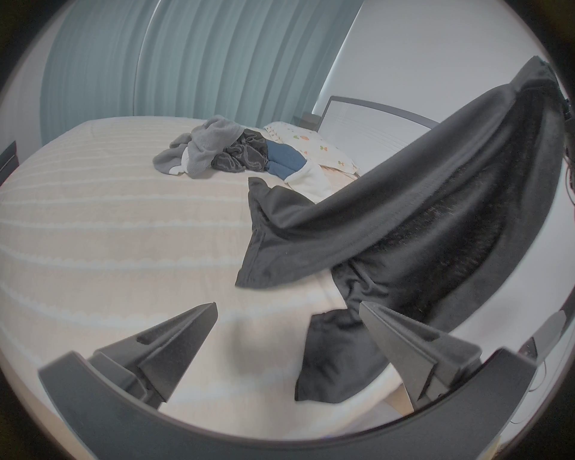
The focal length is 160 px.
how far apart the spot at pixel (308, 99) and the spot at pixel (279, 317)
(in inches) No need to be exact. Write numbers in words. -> seventy-one inches
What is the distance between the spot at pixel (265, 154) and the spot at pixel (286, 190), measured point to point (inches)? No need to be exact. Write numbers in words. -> ten inches
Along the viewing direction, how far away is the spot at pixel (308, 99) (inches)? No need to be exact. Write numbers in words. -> fifty inches
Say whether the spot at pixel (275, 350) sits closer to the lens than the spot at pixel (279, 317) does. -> yes
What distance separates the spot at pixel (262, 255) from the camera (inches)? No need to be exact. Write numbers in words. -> nine inches
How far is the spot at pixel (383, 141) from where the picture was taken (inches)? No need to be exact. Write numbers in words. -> twenty-five inches
